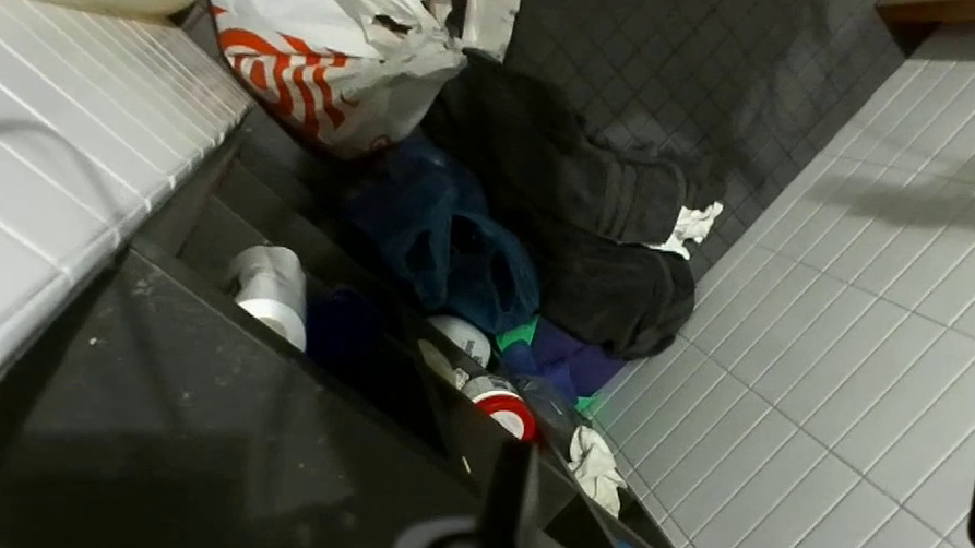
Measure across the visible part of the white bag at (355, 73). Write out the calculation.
Actual size ~ 32.2 cm
Edge pixels: (237, 73), (455, 73)
Apparent size = 455 - 237 = 218 px
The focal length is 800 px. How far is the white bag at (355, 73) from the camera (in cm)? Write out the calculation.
Depth = focal length * actual size / apparent size = 800 * 32.2 / 218 = 118.2 cm
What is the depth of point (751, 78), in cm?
157.6
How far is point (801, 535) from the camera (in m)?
1.057
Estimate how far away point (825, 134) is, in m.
1.679
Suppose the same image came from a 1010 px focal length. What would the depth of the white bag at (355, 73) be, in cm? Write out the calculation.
Depth = focal length * actual size / apparent size = 1010 * 32.2 / 218 = 149.2 cm
